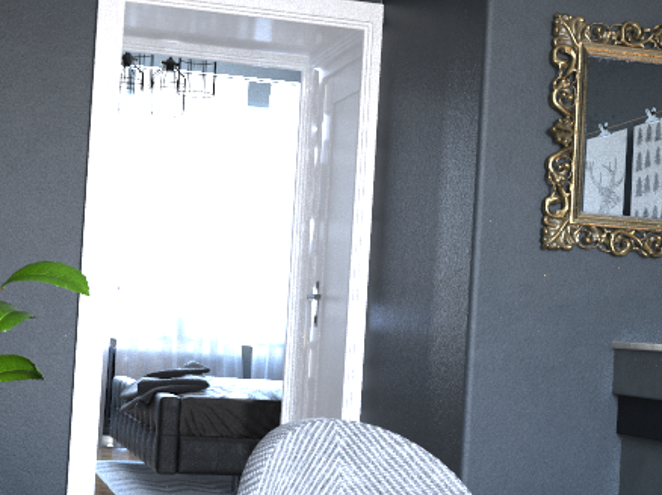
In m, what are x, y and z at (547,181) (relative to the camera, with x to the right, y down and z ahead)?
(0.71, -0.21, 4.40)

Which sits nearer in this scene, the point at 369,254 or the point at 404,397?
the point at 404,397

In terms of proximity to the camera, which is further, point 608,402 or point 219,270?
point 219,270

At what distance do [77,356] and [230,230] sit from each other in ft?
15.9

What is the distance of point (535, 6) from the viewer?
174 inches

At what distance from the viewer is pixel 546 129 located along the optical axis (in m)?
4.41

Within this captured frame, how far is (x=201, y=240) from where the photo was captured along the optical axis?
9.79 metres

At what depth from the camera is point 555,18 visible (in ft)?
14.5

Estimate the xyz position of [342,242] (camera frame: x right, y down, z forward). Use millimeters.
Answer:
(49, -22, 5859)

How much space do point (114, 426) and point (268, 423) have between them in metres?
1.82

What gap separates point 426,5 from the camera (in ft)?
16.2

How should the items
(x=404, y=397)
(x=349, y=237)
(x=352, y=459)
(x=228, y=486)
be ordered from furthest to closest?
(x=228, y=486), (x=349, y=237), (x=404, y=397), (x=352, y=459)

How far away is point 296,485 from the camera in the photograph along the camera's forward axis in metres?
2.07

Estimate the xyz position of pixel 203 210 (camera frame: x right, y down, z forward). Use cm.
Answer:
(-94, -27, 981)

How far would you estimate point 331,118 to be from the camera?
616 centimetres

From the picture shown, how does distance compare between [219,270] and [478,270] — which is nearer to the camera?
[478,270]

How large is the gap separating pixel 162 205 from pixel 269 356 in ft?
4.48

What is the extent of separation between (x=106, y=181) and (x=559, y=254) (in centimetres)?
177

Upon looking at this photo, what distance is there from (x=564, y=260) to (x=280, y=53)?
7.64ft

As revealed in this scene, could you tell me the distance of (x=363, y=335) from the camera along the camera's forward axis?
17.6ft

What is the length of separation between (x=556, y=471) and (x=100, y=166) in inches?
80.8

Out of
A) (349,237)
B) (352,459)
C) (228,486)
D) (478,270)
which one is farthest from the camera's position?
(228,486)

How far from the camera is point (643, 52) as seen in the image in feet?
14.7
